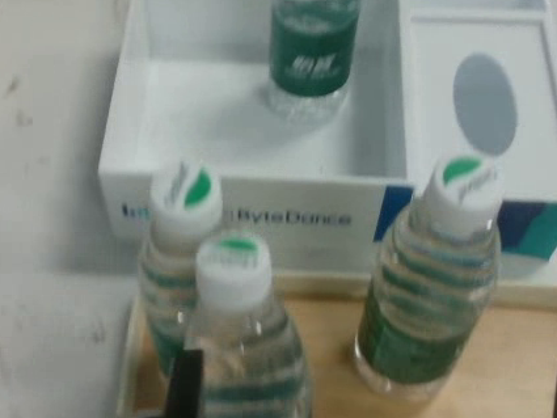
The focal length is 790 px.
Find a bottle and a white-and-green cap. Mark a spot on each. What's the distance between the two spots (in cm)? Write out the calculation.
Bottle: pixel (435, 274), depth ~ 38.7 cm
White-and-green cap: pixel (465, 191), depth ~ 36.5 cm
Gap across the image ~ 4.0 cm
Depth gap = 38.7 - 36.5 = 2.2 cm
Straight-line distance = sqrt(gap across the image**2 + depth gap**2) = sqrt(4.0**2 + 2.2**2) = 4.6 cm
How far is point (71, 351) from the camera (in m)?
0.51
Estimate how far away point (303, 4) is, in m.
0.52
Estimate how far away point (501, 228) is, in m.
0.50
